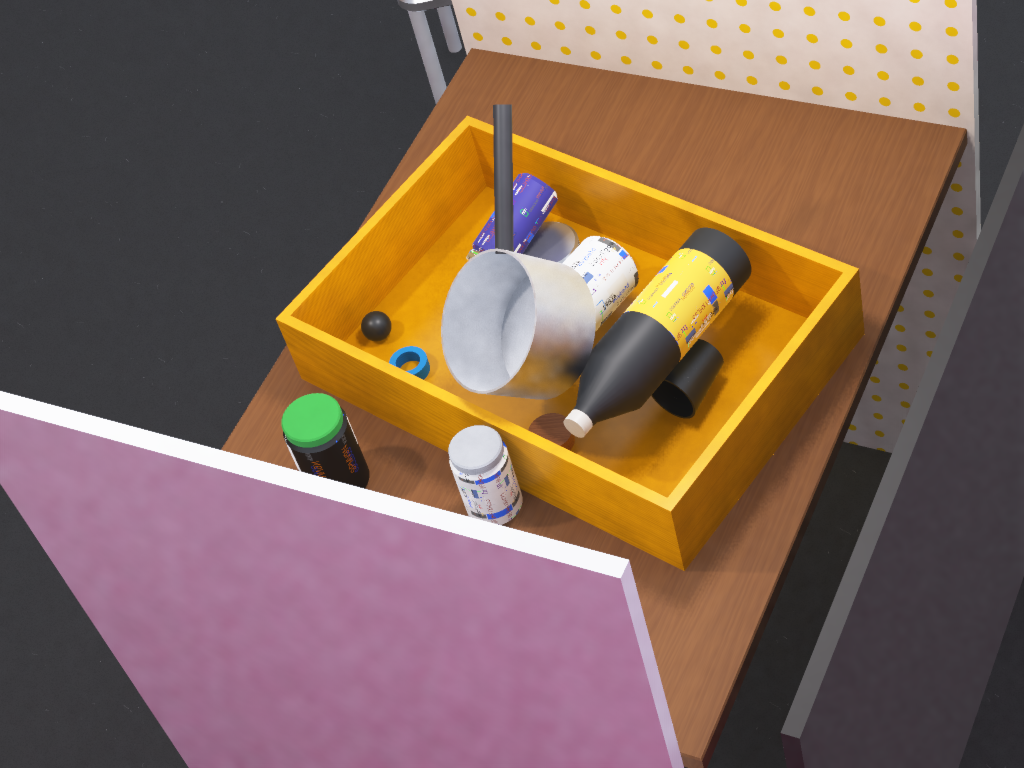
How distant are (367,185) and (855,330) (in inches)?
66.22

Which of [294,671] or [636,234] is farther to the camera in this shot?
[636,234]

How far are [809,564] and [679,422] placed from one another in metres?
0.84

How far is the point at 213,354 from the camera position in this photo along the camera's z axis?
3.71m

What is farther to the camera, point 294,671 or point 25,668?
point 25,668

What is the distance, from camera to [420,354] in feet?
8.34

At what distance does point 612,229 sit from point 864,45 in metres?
0.41

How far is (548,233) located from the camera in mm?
2610

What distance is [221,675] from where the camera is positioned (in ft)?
7.66

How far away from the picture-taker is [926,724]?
8.512ft

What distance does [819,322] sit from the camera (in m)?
2.33

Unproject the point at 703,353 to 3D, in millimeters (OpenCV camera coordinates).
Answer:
(231, -37, 2401)

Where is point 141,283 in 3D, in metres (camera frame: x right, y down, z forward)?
(-0.719, -0.195, 3.869)

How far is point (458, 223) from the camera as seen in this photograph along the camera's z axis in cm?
270.3

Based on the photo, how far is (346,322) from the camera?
2.60m

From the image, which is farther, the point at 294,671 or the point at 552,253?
the point at 552,253

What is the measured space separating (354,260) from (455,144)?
0.22m
